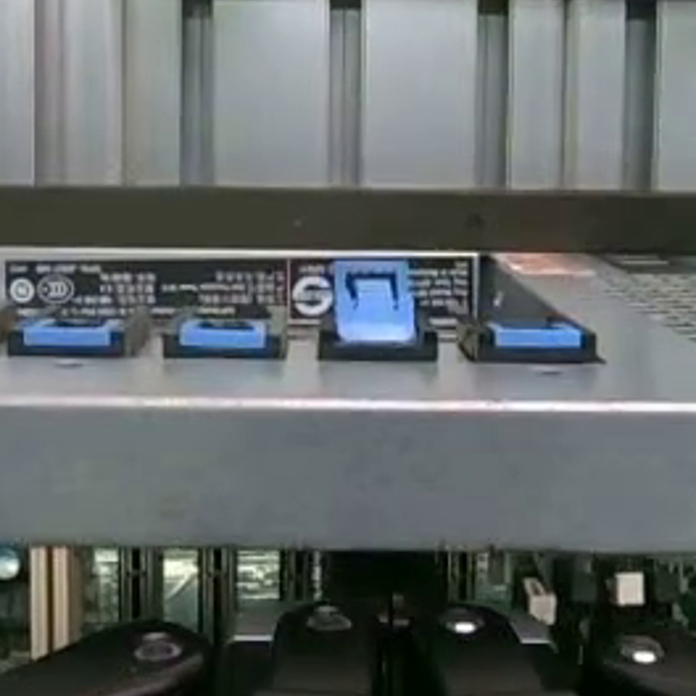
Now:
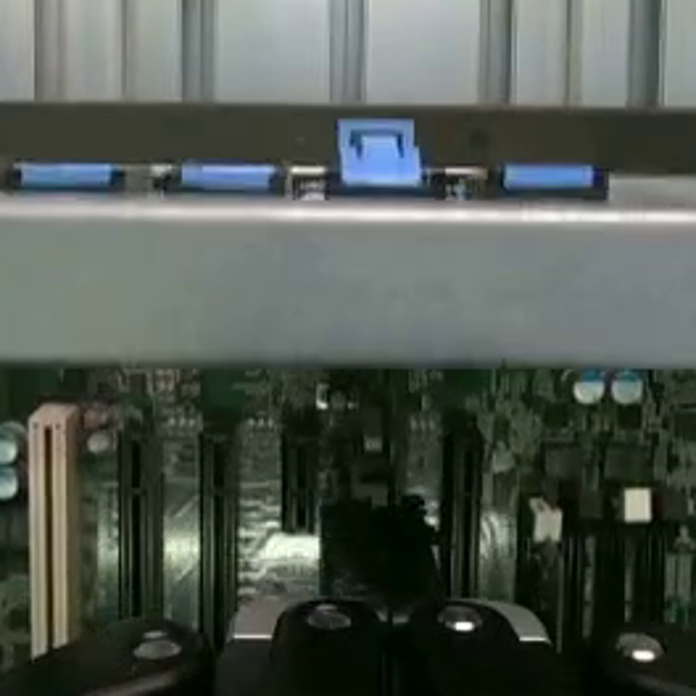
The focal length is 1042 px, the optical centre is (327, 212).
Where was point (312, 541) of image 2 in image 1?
hidden
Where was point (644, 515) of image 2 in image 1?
[637, 598]
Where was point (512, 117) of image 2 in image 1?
[508, 200]
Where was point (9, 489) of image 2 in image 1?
[10, 568]
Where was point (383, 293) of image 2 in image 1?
[375, 480]
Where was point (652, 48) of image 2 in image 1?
[646, 128]
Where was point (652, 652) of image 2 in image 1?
on the gripper
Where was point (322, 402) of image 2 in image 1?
hidden
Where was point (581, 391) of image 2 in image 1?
hidden
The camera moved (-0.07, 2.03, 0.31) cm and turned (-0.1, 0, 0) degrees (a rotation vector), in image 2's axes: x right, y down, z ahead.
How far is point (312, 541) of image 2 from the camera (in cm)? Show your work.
In image 1: hidden, so can't triangulate
Depth ≈ 26.5 cm
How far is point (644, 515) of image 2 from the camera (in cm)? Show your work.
In image 1: (637, 598)
Lens distortion: small
Corrected for the turn = (637, 598) rotated by (0.1, 0, 0) degrees = (637, 596)
Parallax in y = 596 - 515 = 81 px
Pixels from centre = 596 - 212 = 384 px
Depth = (focal length · move down - pixels from centre · move ahead) / parallax = (1042 · 2.03 - 384 · 0.31) / 81 = (2115.26 - 119.04) / 81 = 1996.22 / 81 = 24.6 cm
